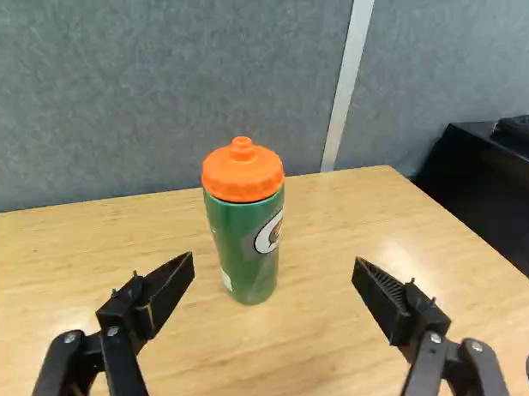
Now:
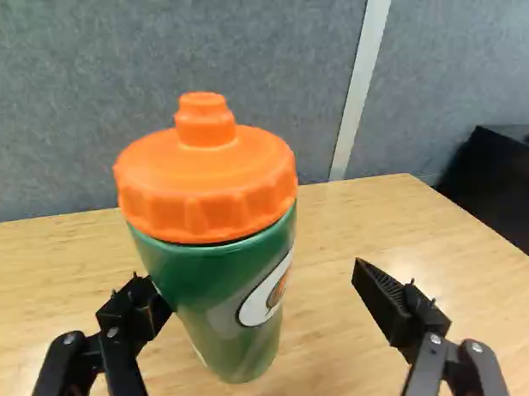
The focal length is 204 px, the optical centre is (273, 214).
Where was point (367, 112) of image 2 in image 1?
[351, 114]
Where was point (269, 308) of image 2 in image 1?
[270, 243]
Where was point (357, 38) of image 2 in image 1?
[341, 55]
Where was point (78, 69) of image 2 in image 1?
[122, 86]
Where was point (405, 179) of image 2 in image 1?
[385, 171]
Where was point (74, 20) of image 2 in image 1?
[119, 48]
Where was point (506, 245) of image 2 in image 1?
[457, 223]
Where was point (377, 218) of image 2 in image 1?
[356, 202]
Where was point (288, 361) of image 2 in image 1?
[283, 294]
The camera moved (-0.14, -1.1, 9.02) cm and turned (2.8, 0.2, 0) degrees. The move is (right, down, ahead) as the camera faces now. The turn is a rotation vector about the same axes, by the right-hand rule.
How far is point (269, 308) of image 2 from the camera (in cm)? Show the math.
Same point in image 1: (270, 243)
Lens distortion: small
With the camera's turn undone = (270, 243) rotated by (-2.8, -0.2, 0) degrees = (269, 253)
Disparity in y = 253 − 308 = -55 px
Pixels from centre = 253 − 214 = 39 px
Depth = (focal length × move down − pixels from centre × move ahead) / disparity = (204 × (-1.1) − 39 × 9.02) / (-55) = (-224.4 − 351.78) / (-55) = -576.18 / (-55) = 10.5 cm
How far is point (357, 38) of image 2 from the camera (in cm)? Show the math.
Same point in image 1: (341, 55)
Lens distortion: small
With the camera's turn undone = (341, 55) rotated by (-2.8, -0.2, 0) degrees = (338, 71)
Disparity in y = 71 − 38 = 33 px
Pixels from centre = 71 − 214 = -143 px
Depth = (focal length × move down − pixels from centre × move ahead) / disparity = (204 × (-1.1) − (-143) × 9.02) / 33 = (-224.4 − (-1289.86)) / 33 = 1065.46 / 33 = 32.3 cm
